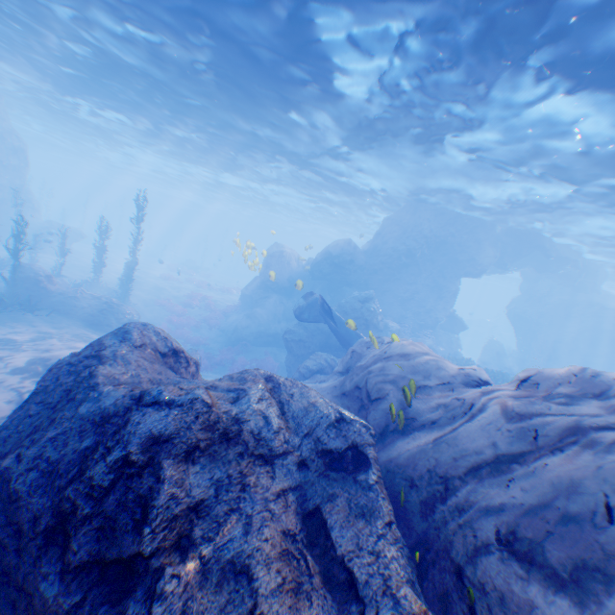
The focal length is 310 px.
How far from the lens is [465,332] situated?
54.0 meters

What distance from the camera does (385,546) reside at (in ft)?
11.7

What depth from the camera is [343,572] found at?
10.8 feet

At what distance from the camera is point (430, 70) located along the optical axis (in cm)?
993

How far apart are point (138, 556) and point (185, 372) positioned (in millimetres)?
3887

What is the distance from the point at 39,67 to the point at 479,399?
27856 mm

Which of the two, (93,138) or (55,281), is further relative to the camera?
(93,138)

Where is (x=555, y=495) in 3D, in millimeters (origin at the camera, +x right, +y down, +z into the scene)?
(2608, 1972, 3229)

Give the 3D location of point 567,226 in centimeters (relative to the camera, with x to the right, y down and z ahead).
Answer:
(1742, -544, 2061)

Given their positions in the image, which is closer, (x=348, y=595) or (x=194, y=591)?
(x=194, y=591)

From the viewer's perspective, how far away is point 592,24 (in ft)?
23.3

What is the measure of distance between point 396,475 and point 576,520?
7.46 feet

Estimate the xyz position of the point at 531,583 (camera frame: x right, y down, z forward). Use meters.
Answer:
(2.04, 2.51, 2.79)

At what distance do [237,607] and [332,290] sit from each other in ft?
75.8

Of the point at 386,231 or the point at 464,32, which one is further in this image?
the point at 386,231

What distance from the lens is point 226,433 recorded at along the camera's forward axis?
3873 mm

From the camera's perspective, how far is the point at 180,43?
12156mm

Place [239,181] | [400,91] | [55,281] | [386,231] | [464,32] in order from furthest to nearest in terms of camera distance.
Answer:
[239,181] → [386,231] → [55,281] → [400,91] → [464,32]

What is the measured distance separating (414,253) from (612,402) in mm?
21556

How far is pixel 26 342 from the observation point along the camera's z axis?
36.2 ft

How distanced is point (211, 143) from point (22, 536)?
85.6ft

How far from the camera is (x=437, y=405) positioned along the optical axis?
590 centimetres

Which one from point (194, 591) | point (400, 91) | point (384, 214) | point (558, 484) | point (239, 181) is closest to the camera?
point (194, 591)
